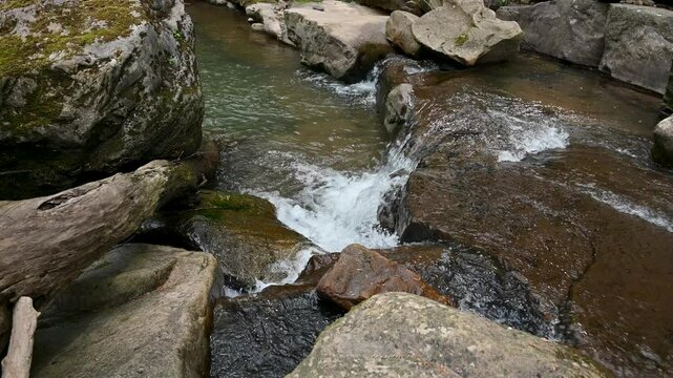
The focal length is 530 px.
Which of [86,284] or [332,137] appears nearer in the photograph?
[86,284]

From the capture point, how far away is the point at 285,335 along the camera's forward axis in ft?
14.6

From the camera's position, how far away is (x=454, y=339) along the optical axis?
10.2 ft

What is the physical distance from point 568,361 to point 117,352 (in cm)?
294

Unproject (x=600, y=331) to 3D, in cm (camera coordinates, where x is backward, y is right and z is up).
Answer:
(-444, 223, -120)

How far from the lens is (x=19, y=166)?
5.22 m

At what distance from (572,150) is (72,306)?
23.1ft

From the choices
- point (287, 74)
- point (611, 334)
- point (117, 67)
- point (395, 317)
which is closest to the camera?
point (395, 317)

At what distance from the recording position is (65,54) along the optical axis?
513 centimetres

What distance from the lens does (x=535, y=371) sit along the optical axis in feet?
9.94

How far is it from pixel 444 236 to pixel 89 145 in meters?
3.85

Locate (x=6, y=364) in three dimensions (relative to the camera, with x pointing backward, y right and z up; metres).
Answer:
(-3.04, -1.91, -1.02)

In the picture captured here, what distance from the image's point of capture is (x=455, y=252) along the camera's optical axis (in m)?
5.43

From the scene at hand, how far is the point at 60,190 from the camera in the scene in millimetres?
5445

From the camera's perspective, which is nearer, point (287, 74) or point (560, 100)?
point (560, 100)

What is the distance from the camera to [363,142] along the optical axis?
10.1 meters

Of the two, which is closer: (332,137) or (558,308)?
(558,308)

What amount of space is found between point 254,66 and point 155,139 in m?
8.67

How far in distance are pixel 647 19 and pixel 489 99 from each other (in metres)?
4.14

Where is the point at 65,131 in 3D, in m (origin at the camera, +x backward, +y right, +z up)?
(-5.13, -2.65, 0.56)

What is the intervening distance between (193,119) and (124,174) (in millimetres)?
2101

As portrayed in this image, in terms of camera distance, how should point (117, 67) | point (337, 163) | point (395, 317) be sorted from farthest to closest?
1. point (337, 163)
2. point (117, 67)
3. point (395, 317)

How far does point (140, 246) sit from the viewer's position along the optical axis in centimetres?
516
